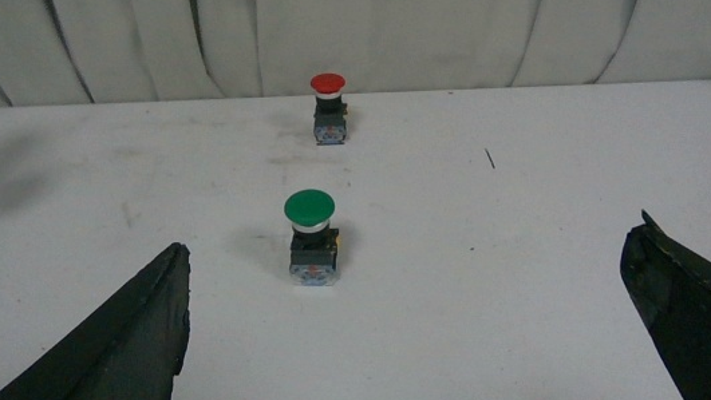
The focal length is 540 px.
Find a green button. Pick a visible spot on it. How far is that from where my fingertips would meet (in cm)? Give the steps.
Where the fingertips would meet: at (385, 245), depth ~ 10.0 cm
Green button: at (308, 206), depth ~ 39.9 cm
Ahead = object depth - fingertip depth = 39.9 - 10.0 = 29.9 cm
Right of the fingertips ~ -3.4 cm
Down from the fingertips ~ 3.8 cm
Straight-line distance = sqrt(ahead**2 + right**2 + down**2) = sqrt(29.9**2 + (-3.4)**2 + 3.8**2) = 30.3 cm
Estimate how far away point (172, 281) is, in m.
0.088
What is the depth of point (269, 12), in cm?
62.5
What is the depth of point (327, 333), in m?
0.391
